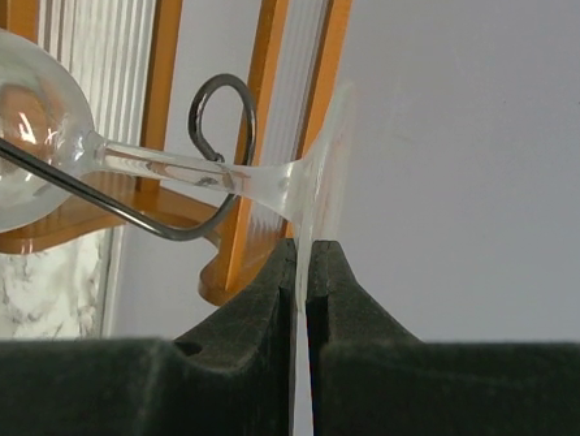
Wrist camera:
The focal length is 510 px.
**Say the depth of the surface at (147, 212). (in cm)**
39.4cm

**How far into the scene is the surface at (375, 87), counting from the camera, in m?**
0.508m

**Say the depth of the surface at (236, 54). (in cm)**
56.2cm

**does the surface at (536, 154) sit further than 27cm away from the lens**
yes

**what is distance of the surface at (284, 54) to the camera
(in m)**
0.332m

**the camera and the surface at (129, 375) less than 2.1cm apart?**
no

